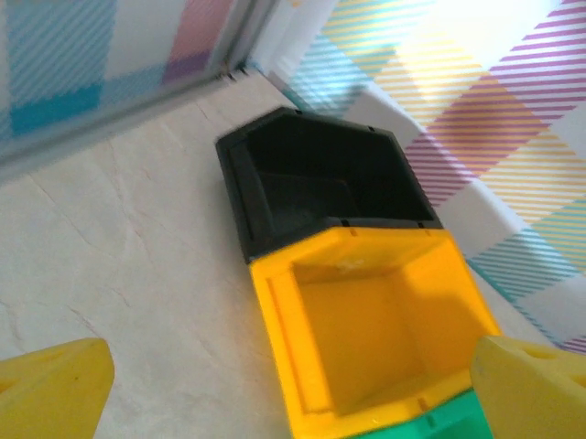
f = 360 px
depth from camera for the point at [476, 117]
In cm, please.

roughly 40.4 centimetres

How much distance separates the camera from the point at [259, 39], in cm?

roughly 47.2 centimetres

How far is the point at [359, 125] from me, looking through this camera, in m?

roughly 0.350 metres

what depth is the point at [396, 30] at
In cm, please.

roughly 39.6 centimetres

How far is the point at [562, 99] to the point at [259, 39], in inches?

roughly 13.9 inches

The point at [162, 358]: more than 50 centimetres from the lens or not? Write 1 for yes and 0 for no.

0

